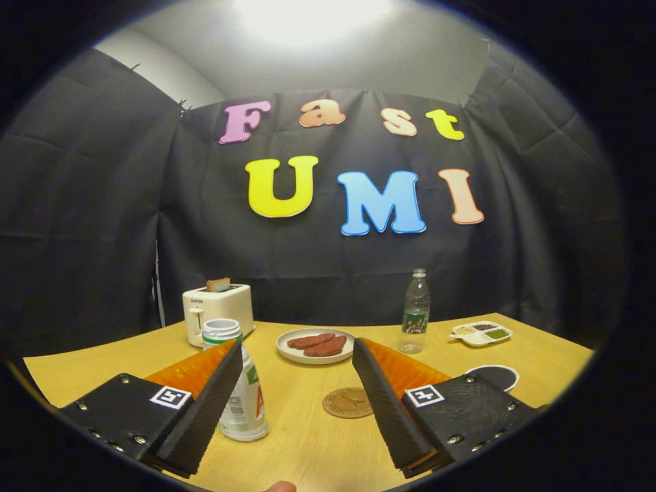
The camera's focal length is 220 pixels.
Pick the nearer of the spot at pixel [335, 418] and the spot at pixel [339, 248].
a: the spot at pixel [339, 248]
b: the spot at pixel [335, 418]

b

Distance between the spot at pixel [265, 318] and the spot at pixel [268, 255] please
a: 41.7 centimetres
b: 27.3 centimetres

b

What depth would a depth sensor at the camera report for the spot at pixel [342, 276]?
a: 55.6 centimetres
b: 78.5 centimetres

b

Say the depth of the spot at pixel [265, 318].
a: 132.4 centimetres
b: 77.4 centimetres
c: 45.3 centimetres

b

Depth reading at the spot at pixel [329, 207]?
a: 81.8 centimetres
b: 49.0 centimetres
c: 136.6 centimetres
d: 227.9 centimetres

a

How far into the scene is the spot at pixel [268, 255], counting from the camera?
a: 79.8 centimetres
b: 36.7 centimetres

a

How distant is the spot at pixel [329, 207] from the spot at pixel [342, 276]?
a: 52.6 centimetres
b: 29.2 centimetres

b

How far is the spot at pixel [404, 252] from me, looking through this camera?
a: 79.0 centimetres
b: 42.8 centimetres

a

